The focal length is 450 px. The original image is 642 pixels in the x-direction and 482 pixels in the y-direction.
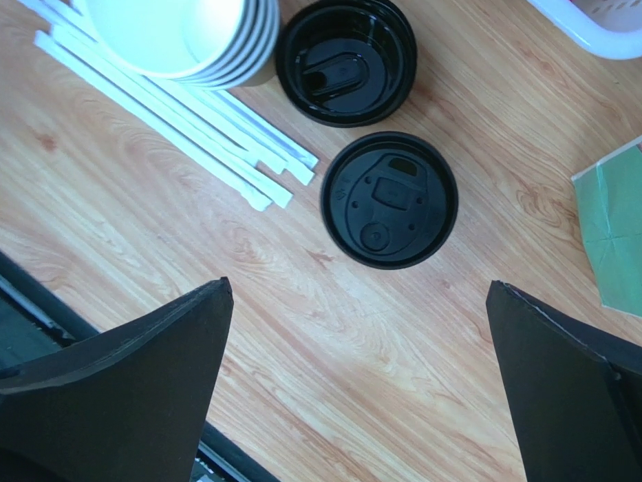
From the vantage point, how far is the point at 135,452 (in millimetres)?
92

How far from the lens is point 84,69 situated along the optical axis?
1.286 ft

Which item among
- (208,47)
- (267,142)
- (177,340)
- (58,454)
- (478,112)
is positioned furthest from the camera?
(267,142)

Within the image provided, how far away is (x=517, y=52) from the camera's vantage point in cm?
33.4

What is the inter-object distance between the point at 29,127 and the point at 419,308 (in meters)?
0.38

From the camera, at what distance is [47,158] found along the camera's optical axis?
416mm

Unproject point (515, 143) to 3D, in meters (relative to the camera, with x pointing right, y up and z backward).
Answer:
(0.158, 0.079, -0.348)

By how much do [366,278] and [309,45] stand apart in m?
0.20

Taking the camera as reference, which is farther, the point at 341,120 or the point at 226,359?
the point at 226,359

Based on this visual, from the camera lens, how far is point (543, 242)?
360 mm

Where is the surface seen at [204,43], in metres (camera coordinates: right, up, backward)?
(-0.059, 0.102, -0.232)

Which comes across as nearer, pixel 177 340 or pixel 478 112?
pixel 177 340

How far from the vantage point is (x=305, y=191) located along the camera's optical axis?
38.5 centimetres

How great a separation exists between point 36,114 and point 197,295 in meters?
0.37

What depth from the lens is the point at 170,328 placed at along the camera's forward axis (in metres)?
0.11

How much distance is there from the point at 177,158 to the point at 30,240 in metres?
0.17

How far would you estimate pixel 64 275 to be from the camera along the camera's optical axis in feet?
1.44
